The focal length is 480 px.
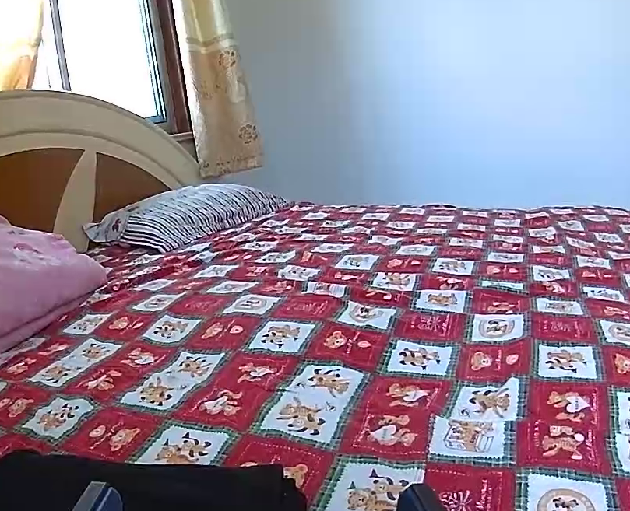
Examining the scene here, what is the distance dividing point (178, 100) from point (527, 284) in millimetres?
1671

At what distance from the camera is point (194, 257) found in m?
1.09

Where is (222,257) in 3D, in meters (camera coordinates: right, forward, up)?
(-0.212, 1.094, -0.003)

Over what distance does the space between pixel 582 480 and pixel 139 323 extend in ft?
2.25

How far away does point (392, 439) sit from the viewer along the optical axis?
43.3 centimetres

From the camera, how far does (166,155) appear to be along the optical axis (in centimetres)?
172.1

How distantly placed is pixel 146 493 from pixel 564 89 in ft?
7.67

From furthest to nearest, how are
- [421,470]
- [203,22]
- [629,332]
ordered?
[203,22] → [629,332] → [421,470]

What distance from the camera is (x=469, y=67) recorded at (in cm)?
210.4

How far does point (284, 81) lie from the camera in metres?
2.43

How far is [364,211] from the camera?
149.3 cm

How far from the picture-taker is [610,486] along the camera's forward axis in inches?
12.65

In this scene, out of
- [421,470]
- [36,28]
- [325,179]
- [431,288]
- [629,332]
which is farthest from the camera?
[325,179]

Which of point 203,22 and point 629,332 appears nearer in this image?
point 629,332

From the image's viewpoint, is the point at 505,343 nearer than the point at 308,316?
Yes

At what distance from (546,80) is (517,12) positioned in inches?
13.85

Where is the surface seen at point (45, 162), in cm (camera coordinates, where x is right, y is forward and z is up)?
(-76.2, 122.7, 30.8)

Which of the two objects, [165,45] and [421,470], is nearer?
[421,470]

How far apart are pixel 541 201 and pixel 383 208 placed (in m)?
1.08

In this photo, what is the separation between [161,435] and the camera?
450 millimetres

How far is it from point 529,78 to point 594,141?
1.367 feet

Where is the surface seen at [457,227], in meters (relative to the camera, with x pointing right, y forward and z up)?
(0.371, 1.219, 0.084)

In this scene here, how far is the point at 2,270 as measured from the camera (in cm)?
73.1
